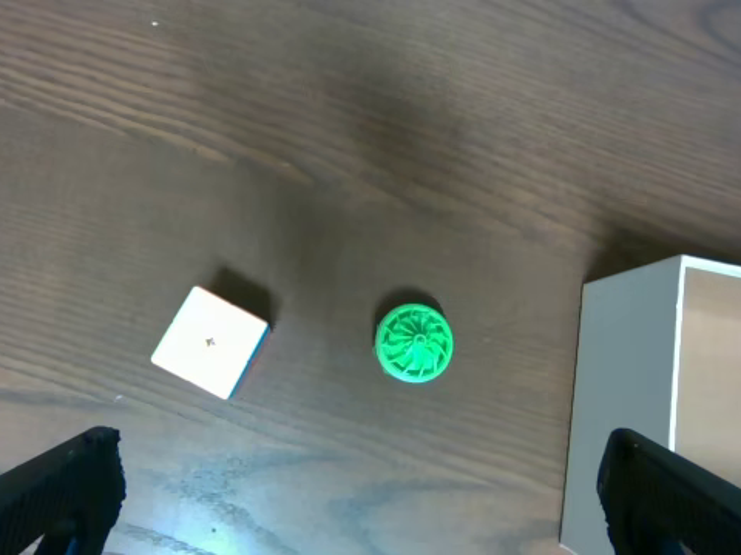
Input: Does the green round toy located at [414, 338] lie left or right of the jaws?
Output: It's right for the green round toy located at [414, 338].
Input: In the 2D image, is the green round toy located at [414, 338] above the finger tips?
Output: Yes.
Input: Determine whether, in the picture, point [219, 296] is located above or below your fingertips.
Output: In the picture, point [219, 296] is above the fingertips.
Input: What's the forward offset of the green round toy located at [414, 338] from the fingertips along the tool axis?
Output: About 20.8 cm.
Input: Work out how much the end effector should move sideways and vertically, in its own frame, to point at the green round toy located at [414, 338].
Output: To line the gripper up with the green round toy located at [414, 338] in its own frame, it should move 4.0 cm to the right and 10.8 cm down.
